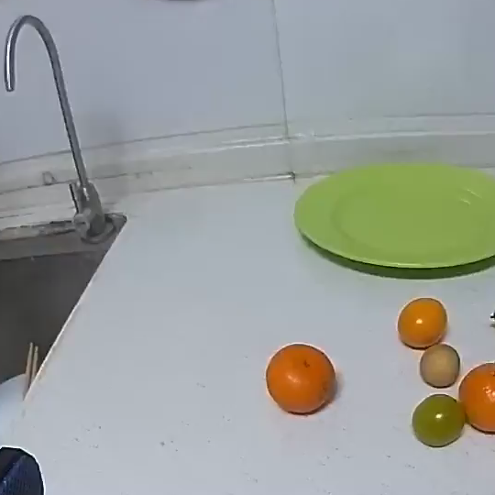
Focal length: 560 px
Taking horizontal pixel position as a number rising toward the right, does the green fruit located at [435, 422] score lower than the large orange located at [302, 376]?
no
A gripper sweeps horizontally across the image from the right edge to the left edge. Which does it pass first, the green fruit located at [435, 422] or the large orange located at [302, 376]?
the green fruit
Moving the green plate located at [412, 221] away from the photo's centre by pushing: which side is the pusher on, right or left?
left
